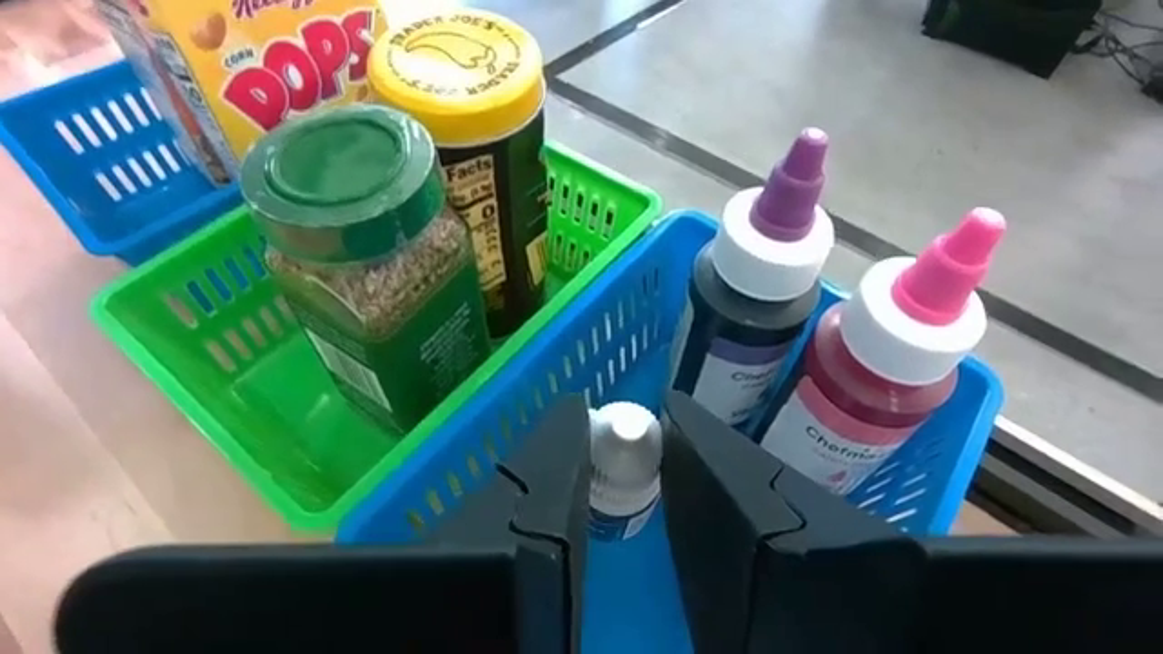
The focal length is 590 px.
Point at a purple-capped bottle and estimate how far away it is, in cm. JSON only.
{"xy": [753, 291], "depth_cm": 14.7}
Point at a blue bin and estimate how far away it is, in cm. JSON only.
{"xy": [595, 355], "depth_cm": 19.7}
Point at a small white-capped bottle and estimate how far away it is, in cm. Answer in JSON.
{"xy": [624, 424], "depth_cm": 10.2}
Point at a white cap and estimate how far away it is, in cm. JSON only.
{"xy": [911, 351], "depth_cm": 12.7}
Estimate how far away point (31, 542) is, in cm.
18.8
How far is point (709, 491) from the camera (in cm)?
7.3
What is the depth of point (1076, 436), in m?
1.165
